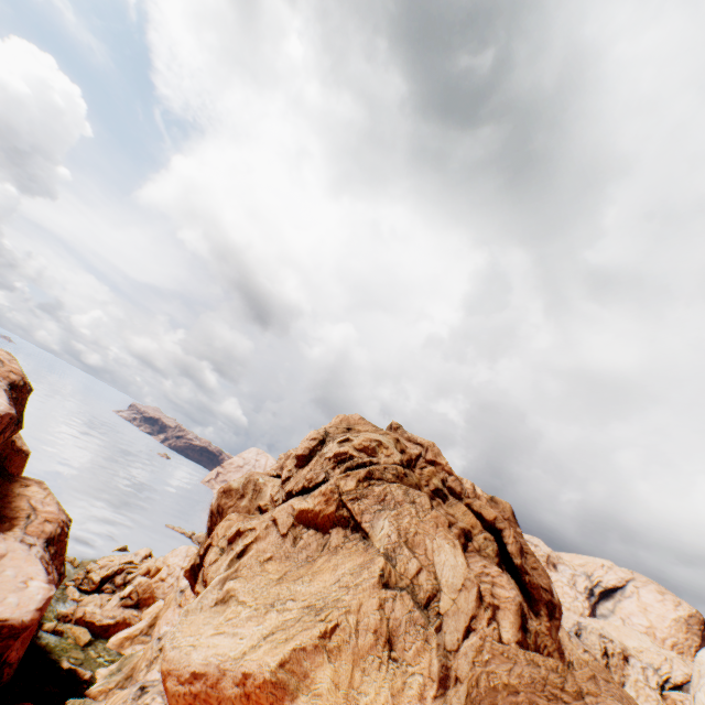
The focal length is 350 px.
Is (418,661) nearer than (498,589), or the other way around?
(418,661)

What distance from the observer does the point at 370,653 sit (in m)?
22.0

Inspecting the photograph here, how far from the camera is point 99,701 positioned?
2667cm

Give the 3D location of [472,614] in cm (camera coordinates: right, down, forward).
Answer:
(907, 1985, 2675)

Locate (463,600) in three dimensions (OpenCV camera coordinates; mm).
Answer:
(8485, 19038, 27016)

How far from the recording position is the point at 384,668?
21750 millimetres

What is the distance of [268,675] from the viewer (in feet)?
64.4

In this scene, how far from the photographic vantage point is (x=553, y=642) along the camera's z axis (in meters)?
33.0

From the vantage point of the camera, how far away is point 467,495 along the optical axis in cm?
3728

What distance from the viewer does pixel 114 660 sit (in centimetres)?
4050

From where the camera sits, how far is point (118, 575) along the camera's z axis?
53.4 m

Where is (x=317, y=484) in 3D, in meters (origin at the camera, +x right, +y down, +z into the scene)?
(-3.14, 11.93, 31.94)

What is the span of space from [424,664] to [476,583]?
26.2 feet

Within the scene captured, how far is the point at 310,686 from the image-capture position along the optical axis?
20188 millimetres

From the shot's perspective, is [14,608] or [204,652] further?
[14,608]

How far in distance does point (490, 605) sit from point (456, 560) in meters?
4.23

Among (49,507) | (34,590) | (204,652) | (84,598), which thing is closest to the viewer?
(204,652)

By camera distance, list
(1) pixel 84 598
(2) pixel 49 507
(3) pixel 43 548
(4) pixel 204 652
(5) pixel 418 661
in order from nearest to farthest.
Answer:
(4) pixel 204 652 → (5) pixel 418 661 → (3) pixel 43 548 → (2) pixel 49 507 → (1) pixel 84 598

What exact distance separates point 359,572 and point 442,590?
6.75m

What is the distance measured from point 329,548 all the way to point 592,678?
62.7 feet

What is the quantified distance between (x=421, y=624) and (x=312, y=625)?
772 cm

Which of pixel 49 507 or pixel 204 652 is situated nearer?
pixel 204 652

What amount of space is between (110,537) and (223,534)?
191ft
